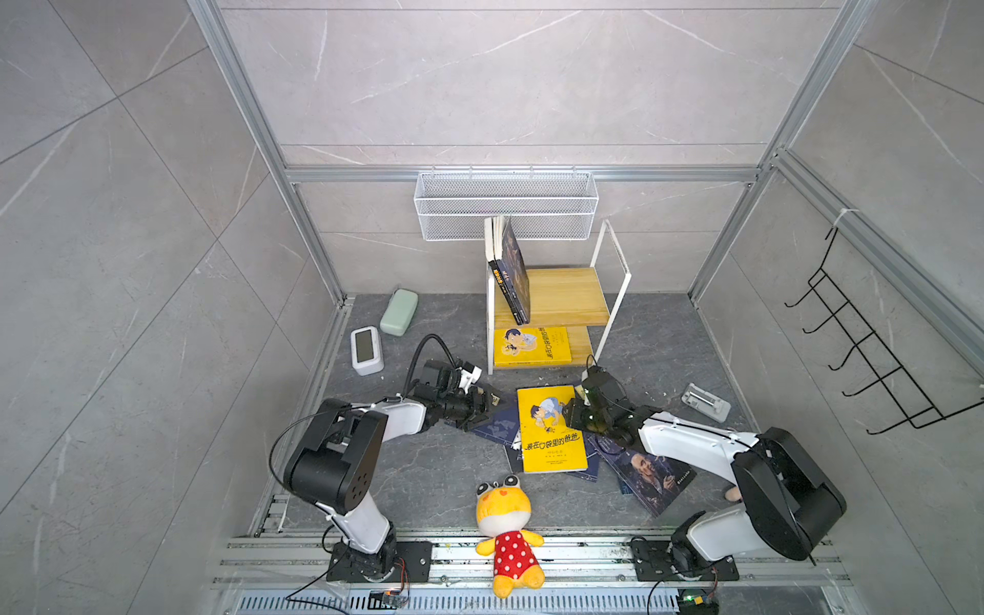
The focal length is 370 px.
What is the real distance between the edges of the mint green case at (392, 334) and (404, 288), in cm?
18.0
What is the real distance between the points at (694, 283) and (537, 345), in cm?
60.5
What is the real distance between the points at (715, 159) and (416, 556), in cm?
114.5
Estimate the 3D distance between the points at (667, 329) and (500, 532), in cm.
77.1
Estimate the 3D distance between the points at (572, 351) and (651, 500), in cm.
40.3
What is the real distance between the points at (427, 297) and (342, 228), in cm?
32.1
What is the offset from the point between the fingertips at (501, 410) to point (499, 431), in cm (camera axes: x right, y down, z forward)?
-0.6, 5.3, 1.5
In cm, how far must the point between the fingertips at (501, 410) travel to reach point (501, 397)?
5.8
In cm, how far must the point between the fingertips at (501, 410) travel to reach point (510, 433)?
5.9
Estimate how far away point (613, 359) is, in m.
1.080
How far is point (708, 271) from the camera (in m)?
1.182
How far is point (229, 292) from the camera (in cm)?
77.4
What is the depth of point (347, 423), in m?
0.535
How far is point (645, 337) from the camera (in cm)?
112.9
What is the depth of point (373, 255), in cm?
114.7
